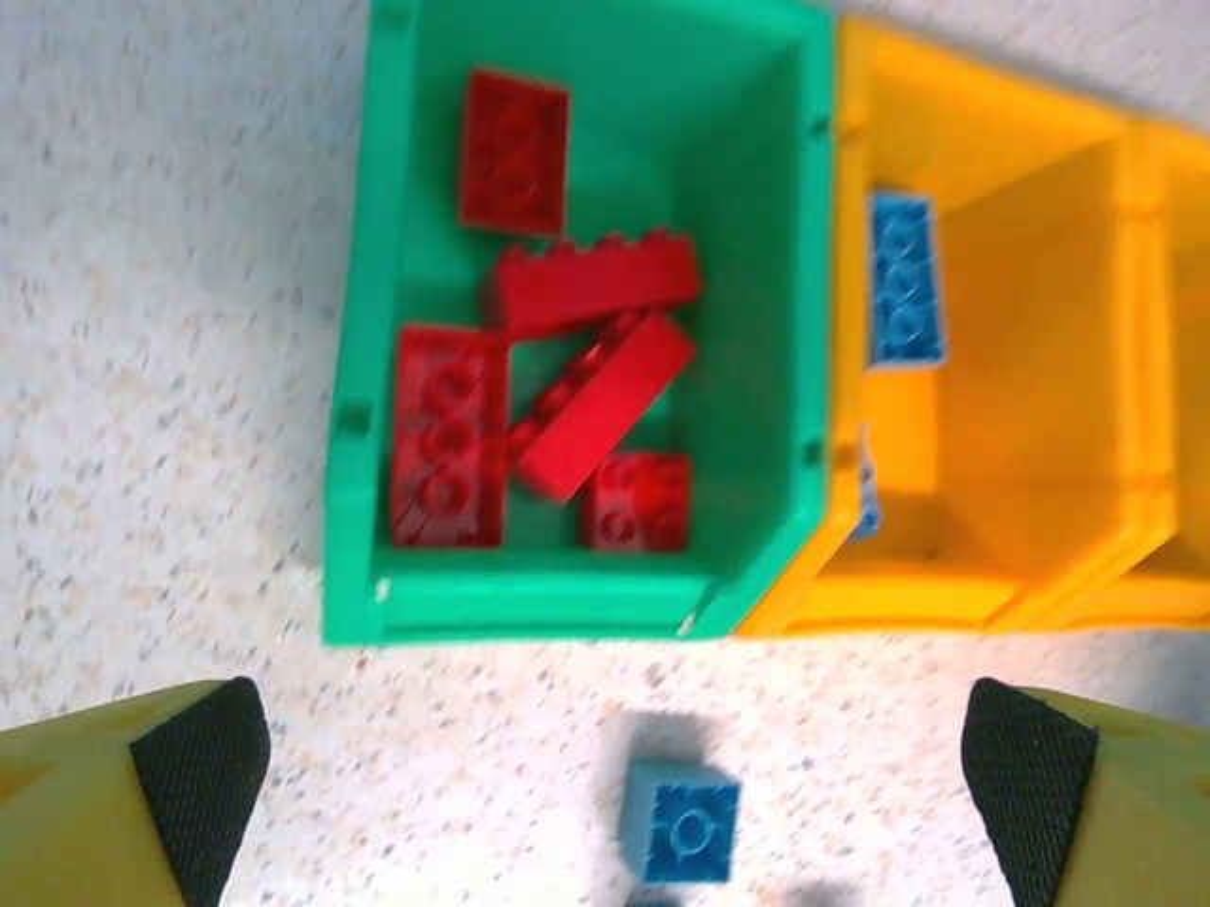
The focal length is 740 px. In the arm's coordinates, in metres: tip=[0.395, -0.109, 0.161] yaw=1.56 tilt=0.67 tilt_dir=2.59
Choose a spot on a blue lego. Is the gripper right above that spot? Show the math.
Blue lego: at (683, 804)
Going straight down, the gripper lands at: (459, 614)
Error right in the picture ~ 0.077 m
Error up in the picture ~ -0.065 m
Picture right, in the arm's axes = (cos(yaw), sin(yaw)) = (cos(1.56), sin(1.56)) = (0.011, 1.000)
Picture up, in the arm's axes = (-sin(yaw), cos(yaw)) = (-1.000, 0.011)
Move = error right * picture right + error up * picture up = 0.077 * (0.011, 1.000) + (-0.065) * (-1.000, 0.011) = (0.066, 0.076) m
New position = tip + move = (0.395, -0.109) + (0.066, 0.076) = (0.461, -0.033) m
Distance to move = sqrt(0.066**2 + 0.076**2) = 0.101 m
Lined up (within 0.02 m)? 0.101 >= 0.02, so no
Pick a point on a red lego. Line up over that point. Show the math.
Red lego: at (515, 131)
Going straight down, the gripper lands at: (459, 614)
Error right in the picture ~ 0.015 m
Error up in the picture ~ 0.144 m
Picture right, in the arm's axes = (cos(yaw), sin(yaw)) = (cos(1.56), sin(1.56)) = (0.011, 1.000)
Picture up, in the arm's axes = (-sin(yaw), cos(yaw)) = (-1.000, 0.011)
Move = error right * picture right + error up * picture up = 0.015 * (0.011, 1.000) + 0.144 * (-1.000, 0.011) = (-0.144, 0.017) m
New position = tip + move = (0.395, -0.109) + (-0.144, 0.017) = (0.251, -0.092) m
Distance to move = sqrt((-0.144)**2 + 0.017**2) = 0.145 m
Lined up before the move (within 0.02 m)? 0.145 >= 0.02, so no
